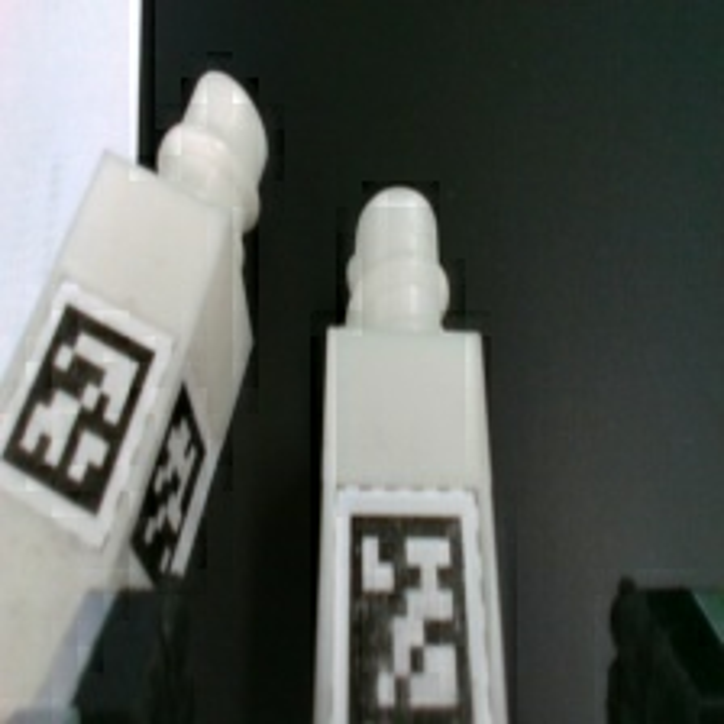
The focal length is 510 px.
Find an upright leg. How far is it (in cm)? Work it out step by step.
Pixel: (405, 486)
Opposite edges: (324, 455), (489, 455)
Size in the image = 489 - 324 = 165 px
True size ~ 3.0 cm
Depth = focal length * true size / size in the image = 510 * 3.0 / 165 = 9.3 cm
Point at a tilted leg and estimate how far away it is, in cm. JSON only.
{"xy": [130, 357], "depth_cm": 9.6}
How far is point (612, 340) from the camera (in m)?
0.139
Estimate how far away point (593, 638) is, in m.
0.116
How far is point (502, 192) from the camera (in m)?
0.151
